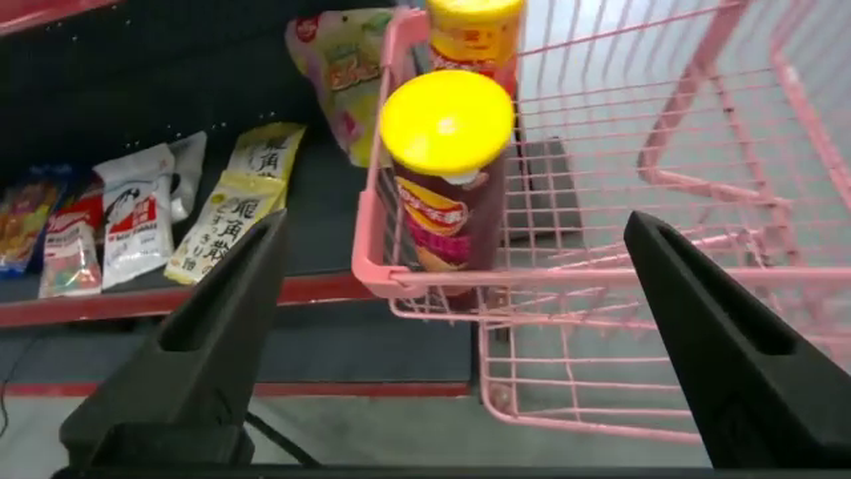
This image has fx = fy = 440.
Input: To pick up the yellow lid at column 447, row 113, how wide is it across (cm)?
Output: 6.5 centimetres
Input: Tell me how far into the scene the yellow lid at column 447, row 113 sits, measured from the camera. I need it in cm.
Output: 21.2 centimetres
